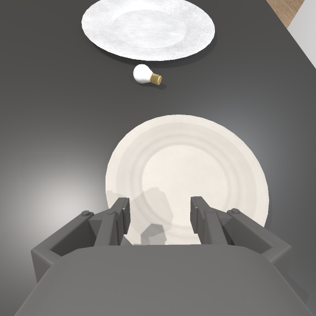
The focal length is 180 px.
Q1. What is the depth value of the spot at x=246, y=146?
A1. 21.2 cm from the camera.

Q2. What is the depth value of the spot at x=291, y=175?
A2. 22.0 cm from the camera.

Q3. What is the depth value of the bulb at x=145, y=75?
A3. 26.4 cm from the camera.

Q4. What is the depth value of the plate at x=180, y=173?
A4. 20.7 cm from the camera.

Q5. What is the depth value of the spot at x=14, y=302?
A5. 14.6 cm from the camera.

